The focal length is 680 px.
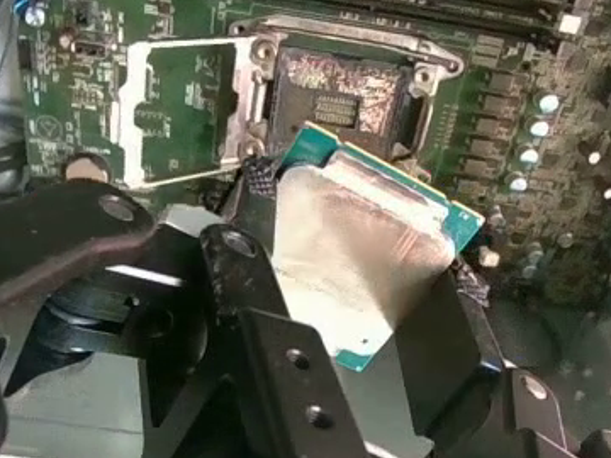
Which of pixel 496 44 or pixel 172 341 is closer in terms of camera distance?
pixel 172 341

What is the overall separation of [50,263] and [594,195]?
0.303 m

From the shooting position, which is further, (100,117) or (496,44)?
(100,117)

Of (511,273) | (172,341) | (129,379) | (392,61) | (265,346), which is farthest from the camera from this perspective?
(511,273)

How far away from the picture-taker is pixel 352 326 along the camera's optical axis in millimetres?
157

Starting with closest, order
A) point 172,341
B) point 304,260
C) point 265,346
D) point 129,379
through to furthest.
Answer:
point 265,346 → point 172,341 → point 304,260 → point 129,379

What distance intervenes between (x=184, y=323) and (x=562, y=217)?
0.907 ft

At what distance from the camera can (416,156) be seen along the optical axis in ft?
1.046

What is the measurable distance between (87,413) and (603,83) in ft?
0.855

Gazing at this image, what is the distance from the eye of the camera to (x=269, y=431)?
7.3cm

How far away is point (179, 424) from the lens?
0.314 feet

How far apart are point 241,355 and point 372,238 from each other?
0.214 ft

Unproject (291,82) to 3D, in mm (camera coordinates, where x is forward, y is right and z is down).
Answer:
(303, -6, -64)

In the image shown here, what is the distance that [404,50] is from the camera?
29.8cm

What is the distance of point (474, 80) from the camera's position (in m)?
0.305

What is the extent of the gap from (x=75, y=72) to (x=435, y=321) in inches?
9.00

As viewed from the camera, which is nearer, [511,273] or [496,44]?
[496,44]

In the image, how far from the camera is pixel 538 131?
308mm

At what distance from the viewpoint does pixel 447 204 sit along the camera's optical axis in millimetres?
143

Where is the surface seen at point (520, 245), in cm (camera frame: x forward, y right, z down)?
(34.7, 11.1, 0.9)

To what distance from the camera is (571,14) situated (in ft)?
0.911

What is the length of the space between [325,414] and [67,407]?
0.682 ft

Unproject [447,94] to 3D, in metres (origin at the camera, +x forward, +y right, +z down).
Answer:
(0.309, 0.064, -0.060)
